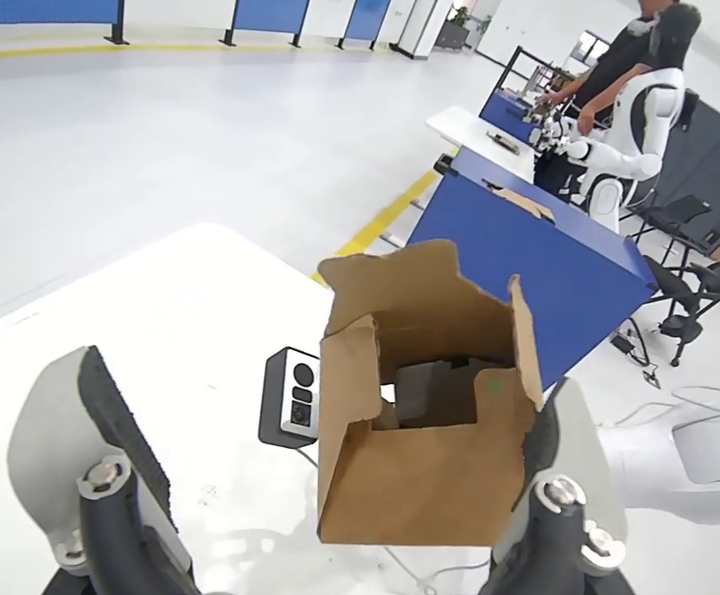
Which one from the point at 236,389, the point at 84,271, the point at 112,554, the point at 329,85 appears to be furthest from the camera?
the point at 329,85

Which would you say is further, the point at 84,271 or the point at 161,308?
the point at 84,271

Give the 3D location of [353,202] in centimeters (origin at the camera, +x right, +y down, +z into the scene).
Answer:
(-4.1, -60.3, 279.3)

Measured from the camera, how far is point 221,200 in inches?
86.02

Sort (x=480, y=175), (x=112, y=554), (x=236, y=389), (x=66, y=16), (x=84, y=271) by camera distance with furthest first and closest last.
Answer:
(x=66, y=16)
(x=84, y=271)
(x=480, y=175)
(x=236, y=389)
(x=112, y=554)

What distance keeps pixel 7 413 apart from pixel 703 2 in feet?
26.49

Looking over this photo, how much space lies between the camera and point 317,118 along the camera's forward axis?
3.76m

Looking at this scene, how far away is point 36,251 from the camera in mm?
1422

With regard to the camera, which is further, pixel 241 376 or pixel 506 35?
pixel 506 35

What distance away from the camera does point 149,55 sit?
132.92 inches

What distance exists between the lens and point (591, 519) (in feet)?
0.26

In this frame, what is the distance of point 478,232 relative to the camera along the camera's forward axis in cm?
114.4

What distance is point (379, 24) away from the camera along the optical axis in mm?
6218

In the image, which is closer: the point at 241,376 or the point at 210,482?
the point at 210,482

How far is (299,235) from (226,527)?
6.399 feet

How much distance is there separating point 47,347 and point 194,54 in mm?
4167

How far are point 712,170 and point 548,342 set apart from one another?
490.2 cm

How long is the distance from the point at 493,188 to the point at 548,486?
1150mm

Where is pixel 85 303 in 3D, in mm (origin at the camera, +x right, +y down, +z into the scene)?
(-346, 4, 500)

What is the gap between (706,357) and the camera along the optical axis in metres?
3.21

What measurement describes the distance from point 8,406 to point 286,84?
171.40 inches

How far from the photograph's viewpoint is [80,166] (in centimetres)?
191.6

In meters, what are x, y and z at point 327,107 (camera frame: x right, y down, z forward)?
(-0.308, -1.738, 4.069)
